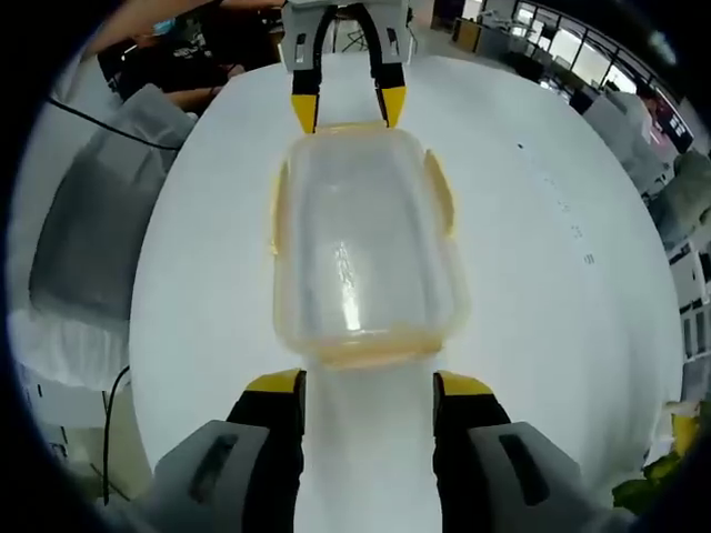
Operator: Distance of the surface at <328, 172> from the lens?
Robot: 24.5 cm
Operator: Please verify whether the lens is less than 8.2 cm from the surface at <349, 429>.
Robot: no
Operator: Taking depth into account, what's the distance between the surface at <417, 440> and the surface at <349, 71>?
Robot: 61.7 cm
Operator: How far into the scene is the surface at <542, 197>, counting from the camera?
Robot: 24.3 cm
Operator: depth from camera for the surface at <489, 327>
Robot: 18.2 cm
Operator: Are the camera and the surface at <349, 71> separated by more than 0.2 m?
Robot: yes
